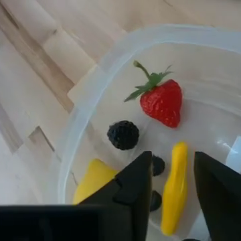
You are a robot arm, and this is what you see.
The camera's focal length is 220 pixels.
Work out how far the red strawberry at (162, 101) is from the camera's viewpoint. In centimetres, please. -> approximately 14.1 centimetres
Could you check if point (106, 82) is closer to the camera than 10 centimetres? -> no
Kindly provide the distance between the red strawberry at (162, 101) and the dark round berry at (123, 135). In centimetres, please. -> approximately 3.6 centimetres
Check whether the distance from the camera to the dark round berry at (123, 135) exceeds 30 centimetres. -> no
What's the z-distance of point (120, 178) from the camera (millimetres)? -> approximately 75 millimetres
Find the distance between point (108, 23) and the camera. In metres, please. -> approximately 0.208 metres
